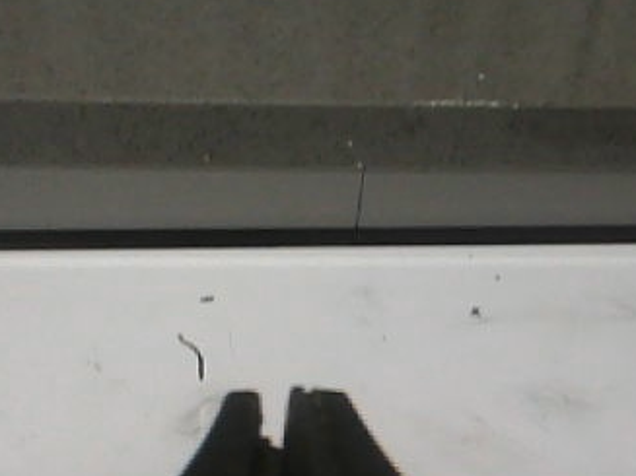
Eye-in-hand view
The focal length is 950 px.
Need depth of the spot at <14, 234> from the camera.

0.538 m

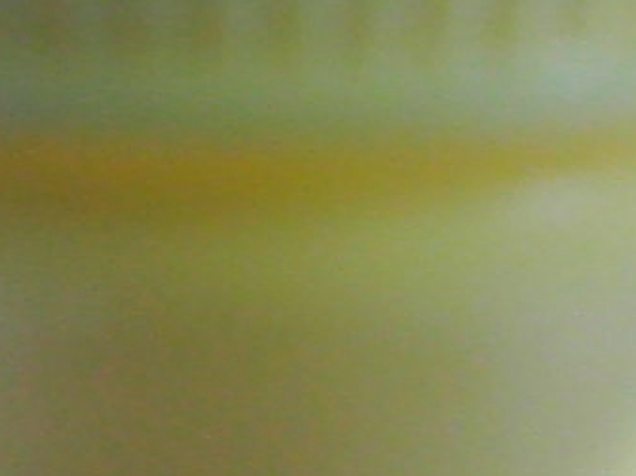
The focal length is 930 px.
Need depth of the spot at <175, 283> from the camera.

0.117 m

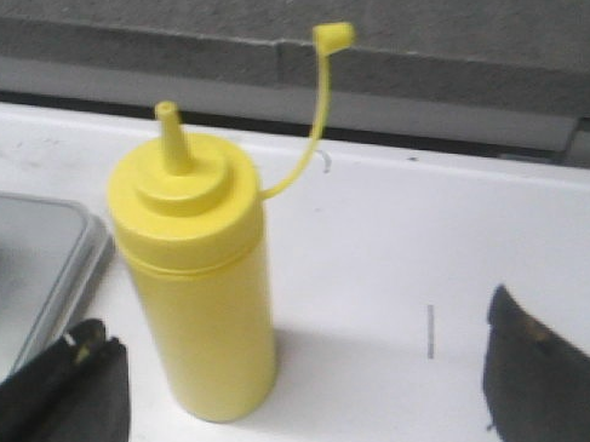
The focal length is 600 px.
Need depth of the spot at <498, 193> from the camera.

0.455 m

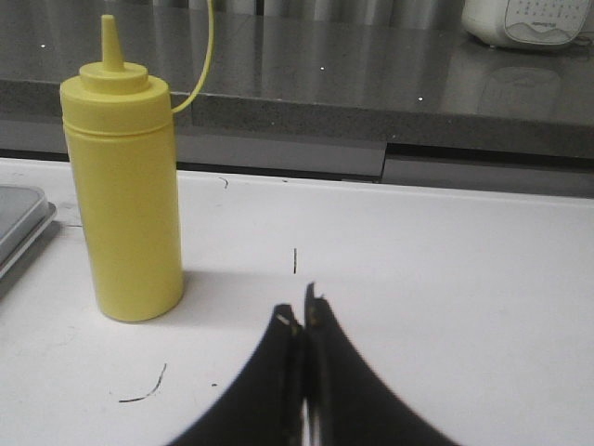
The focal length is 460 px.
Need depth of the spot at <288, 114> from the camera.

0.508 m

